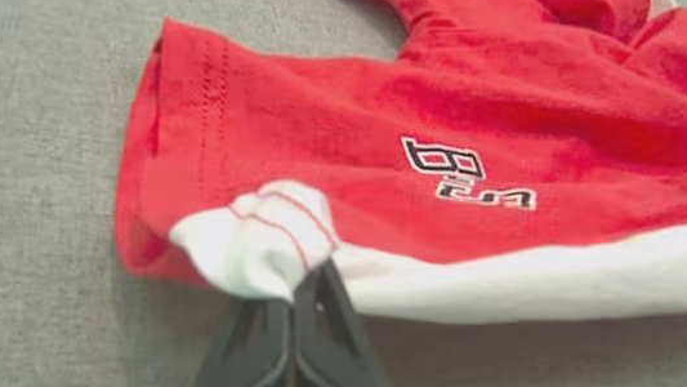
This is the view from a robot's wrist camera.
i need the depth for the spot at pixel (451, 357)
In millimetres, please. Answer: 158 mm.
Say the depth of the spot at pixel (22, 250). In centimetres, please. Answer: 13.7 cm.
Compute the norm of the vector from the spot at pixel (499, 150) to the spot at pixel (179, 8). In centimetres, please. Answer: 12.4 cm.
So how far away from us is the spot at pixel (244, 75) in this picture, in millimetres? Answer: 185 mm.
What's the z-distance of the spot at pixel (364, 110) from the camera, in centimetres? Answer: 19.7 cm.
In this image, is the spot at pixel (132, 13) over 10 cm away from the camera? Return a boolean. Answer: True
